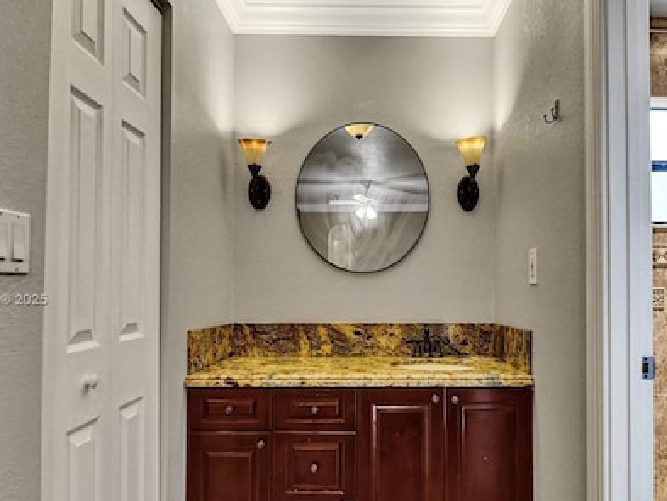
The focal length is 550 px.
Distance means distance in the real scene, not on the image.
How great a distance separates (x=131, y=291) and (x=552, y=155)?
1.48 m

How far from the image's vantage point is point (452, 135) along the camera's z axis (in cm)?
292

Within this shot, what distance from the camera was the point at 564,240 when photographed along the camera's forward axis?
70.0 inches

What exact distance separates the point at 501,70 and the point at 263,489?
221 centimetres

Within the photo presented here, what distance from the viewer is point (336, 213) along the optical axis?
2.90m

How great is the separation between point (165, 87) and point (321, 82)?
1086mm

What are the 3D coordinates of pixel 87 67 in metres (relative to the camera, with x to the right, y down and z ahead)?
(-0.63, -0.47, 1.54)

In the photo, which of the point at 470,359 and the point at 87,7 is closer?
the point at 87,7

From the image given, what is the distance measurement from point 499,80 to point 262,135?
4.05 ft

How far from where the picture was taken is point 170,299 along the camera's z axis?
6.61 feet

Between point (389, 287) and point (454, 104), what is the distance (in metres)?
1.01

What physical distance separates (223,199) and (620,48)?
1.82 m

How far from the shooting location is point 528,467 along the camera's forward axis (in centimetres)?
208

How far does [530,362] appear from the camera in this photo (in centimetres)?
216

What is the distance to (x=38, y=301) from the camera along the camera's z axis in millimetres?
1225

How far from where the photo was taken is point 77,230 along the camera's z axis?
148cm

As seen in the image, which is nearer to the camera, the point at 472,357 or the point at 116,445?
the point at 116,445

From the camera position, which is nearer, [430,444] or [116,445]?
[116,445]

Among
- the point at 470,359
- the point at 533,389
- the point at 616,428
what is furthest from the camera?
the point at 470,359

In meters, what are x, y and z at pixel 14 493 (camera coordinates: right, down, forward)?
(-0.63, 0.48, 1.11)

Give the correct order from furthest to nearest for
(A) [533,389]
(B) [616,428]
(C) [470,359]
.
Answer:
(C) [470,359] > (A) [533,389] > (B) [616,428]

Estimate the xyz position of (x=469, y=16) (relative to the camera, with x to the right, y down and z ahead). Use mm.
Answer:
(692, -1168, 2864)

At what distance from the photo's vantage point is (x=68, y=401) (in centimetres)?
138
